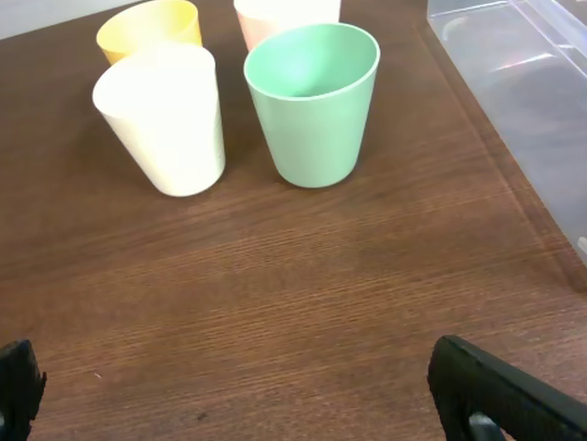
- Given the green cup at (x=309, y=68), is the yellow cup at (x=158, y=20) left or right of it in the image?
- Left.
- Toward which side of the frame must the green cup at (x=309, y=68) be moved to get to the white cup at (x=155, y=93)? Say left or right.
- Left.
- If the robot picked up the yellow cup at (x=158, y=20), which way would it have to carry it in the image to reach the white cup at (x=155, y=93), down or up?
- Down.
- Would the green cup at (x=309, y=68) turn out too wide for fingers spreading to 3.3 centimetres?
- Yes.
